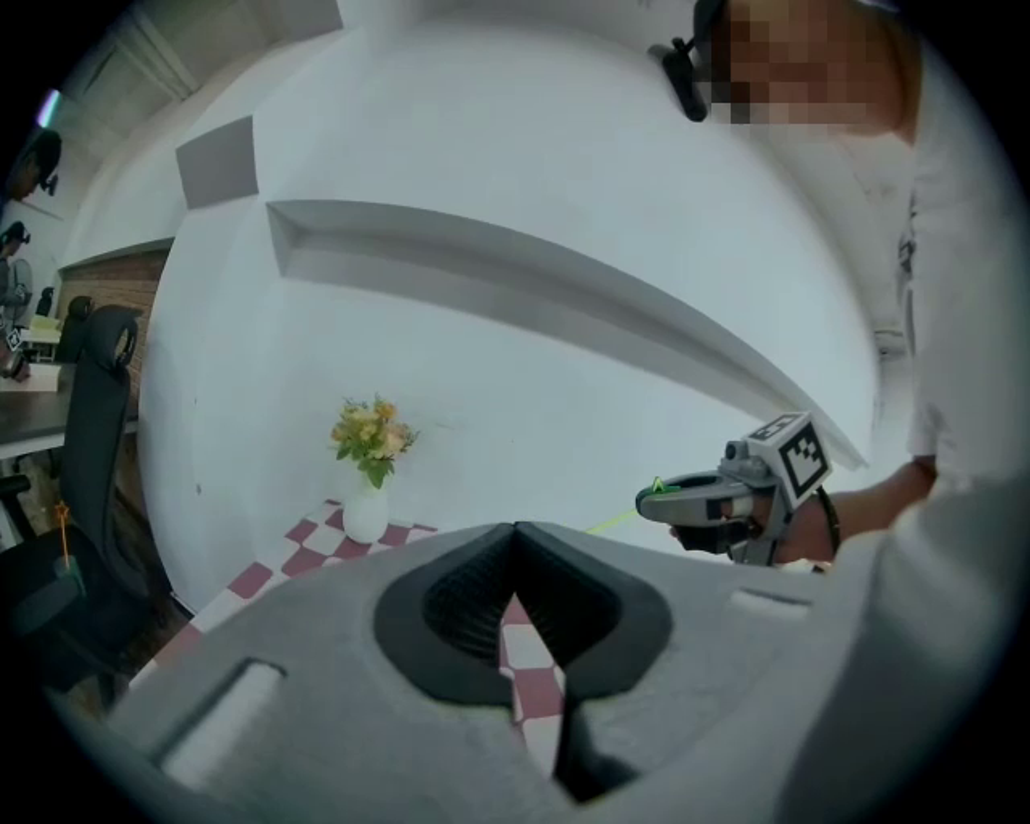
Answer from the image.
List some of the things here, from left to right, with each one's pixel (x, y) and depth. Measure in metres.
1. white vase: [366, 515], 0.450 m
2. yellow flower bouquet: [370, 435], 0.409 m

